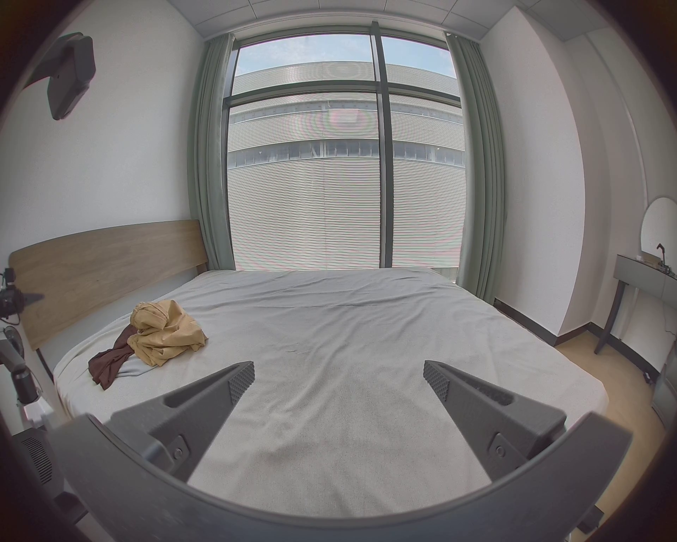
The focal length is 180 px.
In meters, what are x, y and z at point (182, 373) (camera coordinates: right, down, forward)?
(-0.462, 0.305, 0.395)

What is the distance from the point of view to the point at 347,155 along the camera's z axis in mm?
1403

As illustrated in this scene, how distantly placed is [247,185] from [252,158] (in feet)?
0.807

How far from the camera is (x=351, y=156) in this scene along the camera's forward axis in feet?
4.617

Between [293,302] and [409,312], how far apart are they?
54.2cm

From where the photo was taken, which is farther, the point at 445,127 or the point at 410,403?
the point at 445,127

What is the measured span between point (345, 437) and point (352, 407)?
0.072 m

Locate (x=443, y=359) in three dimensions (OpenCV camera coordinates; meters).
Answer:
(0.300, 0.253, 0.446)

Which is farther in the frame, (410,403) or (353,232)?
(353,232)

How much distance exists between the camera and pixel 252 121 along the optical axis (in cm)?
129.9

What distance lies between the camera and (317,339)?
593mm

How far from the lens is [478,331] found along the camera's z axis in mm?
552

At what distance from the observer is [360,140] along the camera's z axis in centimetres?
137.1

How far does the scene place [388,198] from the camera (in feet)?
4.506

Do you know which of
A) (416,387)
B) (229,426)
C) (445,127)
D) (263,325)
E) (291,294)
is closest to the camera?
(229,426)

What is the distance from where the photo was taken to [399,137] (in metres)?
1.273

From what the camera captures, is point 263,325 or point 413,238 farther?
point 413,238

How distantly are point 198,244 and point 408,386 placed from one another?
177.1 centimetres

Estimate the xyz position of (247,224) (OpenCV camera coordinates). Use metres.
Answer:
(-0.813, -0.410, 1.524)

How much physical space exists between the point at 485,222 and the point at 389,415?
65.10 inches

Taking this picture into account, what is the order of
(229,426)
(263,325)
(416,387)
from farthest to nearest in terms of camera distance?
(263,325) → (416,387) → (229,426)

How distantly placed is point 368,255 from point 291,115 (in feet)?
4.747

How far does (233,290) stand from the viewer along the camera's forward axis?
1.029 m
